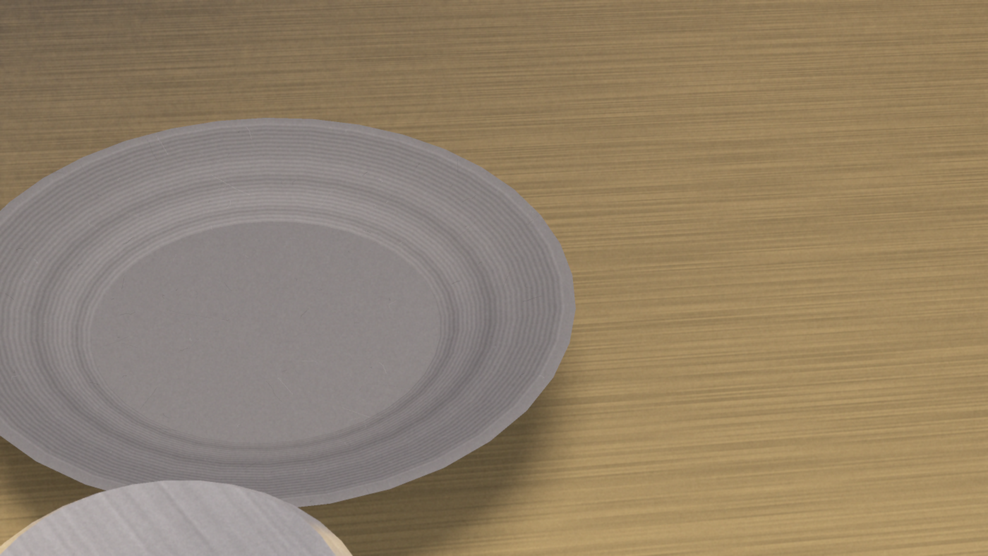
Relative to the camera, the spot at pixel <241, 527> sits at a depth of 0.263 metres.
From where the picture was taken, the plate at <273, 310> is about 0.491 metres away.
The z-distance from the camera to the spot at pixel <167, 481> is 0.270 metres.
Looking through the camera, the spot at pixel <412, 430> is about 0.442 metres away.
Judging by eye, the spot at pixel <331, 357> is 0.476 metres from the camera.
The real-world distance between the spot at pixel <178, 473> and the plate at <273, 310> is approximately 0.082 metres.
